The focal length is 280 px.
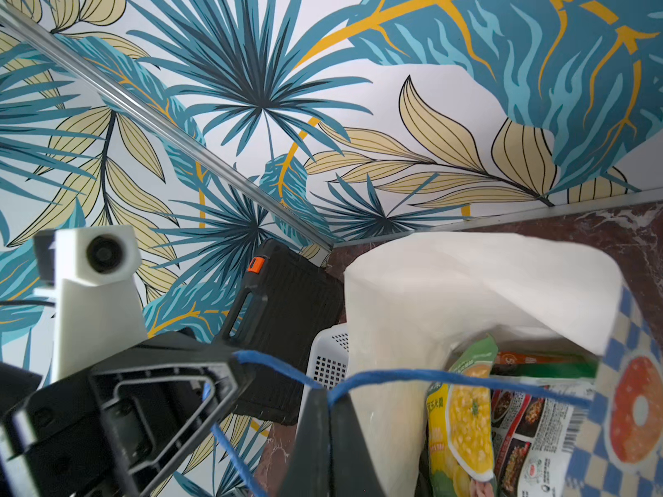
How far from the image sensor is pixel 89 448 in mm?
141

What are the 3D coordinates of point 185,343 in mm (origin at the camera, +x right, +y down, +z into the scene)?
(-82, 50, 156)

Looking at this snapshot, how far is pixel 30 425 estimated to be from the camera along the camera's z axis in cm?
12.2

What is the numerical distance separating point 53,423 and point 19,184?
0.702m

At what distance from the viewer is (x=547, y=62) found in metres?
0.352

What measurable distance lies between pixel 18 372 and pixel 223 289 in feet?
2.086

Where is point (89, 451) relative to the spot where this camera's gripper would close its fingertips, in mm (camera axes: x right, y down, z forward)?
(-122, 46, 45)

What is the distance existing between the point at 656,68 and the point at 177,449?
1.855 ft

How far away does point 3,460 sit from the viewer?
0.125 m

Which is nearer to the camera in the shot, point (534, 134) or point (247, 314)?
point (534, 134)

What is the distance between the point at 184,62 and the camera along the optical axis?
0.553 metres

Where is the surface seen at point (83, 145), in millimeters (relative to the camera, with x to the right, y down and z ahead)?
(-571, -220, 636)

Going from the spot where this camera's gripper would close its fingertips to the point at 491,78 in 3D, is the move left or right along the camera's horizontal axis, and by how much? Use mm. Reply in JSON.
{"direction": "right", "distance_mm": 224}

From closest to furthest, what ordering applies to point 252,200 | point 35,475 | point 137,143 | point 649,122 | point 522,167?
1. point 35,475
2. point 649,122
3. point 522,167
4. point 137,143
5. point 252,200

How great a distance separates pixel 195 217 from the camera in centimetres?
77.8

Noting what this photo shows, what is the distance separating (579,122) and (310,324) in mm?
638

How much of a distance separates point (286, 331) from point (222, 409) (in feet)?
1.873

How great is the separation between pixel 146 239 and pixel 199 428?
69.8 cm

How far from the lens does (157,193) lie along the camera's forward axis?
2.371ft

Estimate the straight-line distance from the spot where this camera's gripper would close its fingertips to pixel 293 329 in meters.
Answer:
0.632

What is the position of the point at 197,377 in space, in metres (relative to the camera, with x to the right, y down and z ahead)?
(-0.064, 0.058, 0.134)

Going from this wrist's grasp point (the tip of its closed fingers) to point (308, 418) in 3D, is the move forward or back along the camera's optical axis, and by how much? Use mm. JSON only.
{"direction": "back", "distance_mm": 17}

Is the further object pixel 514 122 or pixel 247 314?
pixel 247 314

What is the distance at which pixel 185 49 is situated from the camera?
52.4 cm

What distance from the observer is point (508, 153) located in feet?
1.561

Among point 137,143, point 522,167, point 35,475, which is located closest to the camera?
point 35,475
